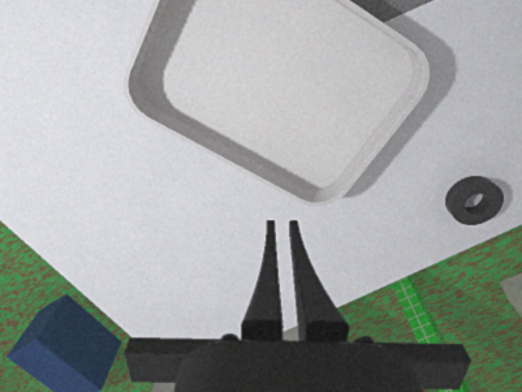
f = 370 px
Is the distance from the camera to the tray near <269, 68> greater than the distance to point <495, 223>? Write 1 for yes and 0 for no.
0
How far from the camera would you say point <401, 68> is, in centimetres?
45.0 cm
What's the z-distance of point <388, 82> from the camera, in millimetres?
458 mm
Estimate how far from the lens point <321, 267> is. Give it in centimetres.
60.0 cm
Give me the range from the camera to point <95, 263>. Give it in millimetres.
603 mm
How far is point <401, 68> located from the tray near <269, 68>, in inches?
6.2 in
